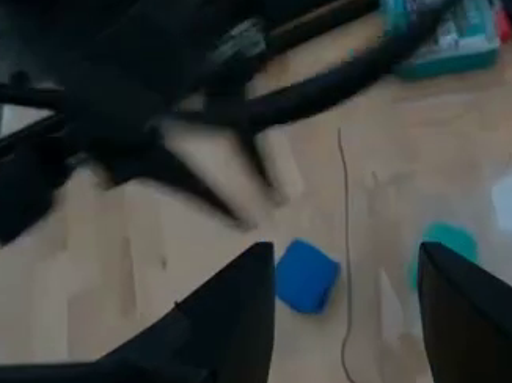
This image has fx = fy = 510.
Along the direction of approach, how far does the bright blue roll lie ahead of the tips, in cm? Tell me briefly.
Roughly 30.8 centimetres.

